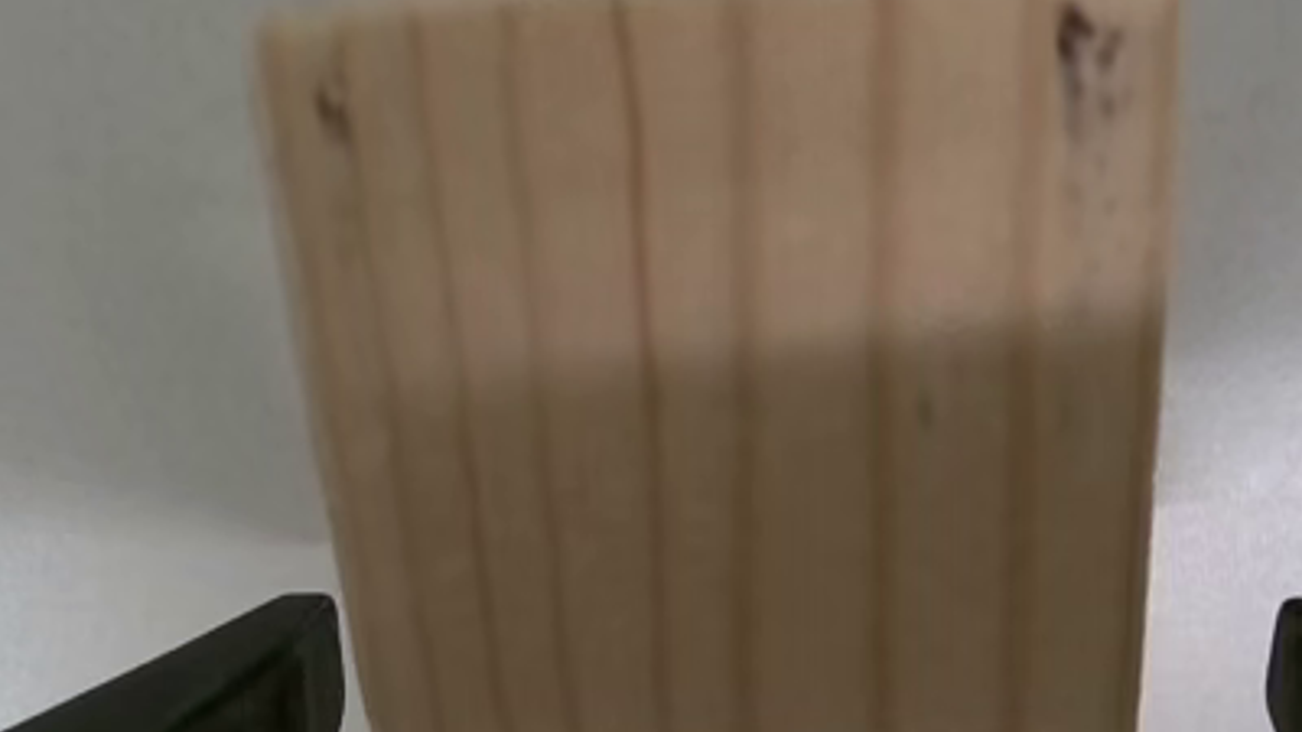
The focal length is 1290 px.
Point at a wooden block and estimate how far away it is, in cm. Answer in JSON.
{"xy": [734, 281], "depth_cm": 5.1}
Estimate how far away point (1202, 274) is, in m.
0.113
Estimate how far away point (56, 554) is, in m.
0.121
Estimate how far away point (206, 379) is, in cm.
11.4
